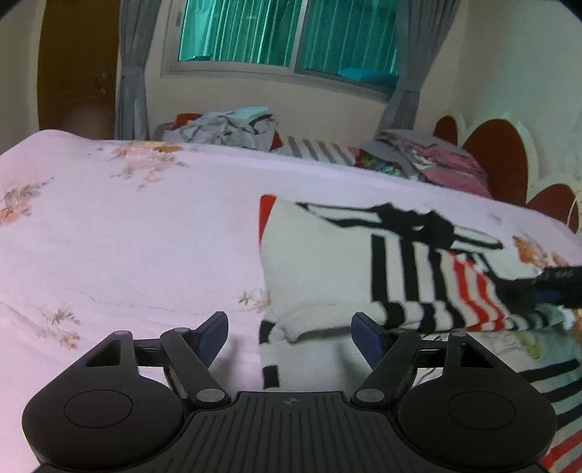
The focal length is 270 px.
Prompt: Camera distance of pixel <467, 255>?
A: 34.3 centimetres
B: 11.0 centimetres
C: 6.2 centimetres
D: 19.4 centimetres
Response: A

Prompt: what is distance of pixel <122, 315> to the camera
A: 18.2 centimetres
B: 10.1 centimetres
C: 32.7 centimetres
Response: A

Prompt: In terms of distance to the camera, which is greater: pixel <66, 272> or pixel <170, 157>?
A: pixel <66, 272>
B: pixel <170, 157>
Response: B

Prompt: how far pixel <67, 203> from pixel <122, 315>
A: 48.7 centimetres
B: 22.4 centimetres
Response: B

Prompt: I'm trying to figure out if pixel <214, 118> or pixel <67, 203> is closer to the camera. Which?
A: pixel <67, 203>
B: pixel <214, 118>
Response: A

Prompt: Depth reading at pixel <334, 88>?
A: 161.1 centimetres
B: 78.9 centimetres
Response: A

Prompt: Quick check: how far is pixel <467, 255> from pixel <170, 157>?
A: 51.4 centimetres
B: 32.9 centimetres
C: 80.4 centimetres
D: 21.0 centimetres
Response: A

